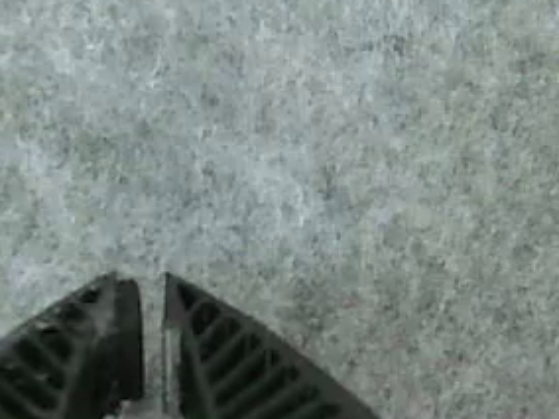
est. distance the surface at x=10, y=286 to the surface at x=475, y=113: 8.8 cm
est. distance the surface at x=426, y=185 to the surface at x=496, y=24: 3.3 cm
est. distance the surface at x=58, y=199 to the surface at x=272, y=311: 4.1 cm
the surface at x=58, y=199-to-surface at x=496, y=24 depth gap: 2.6 cm
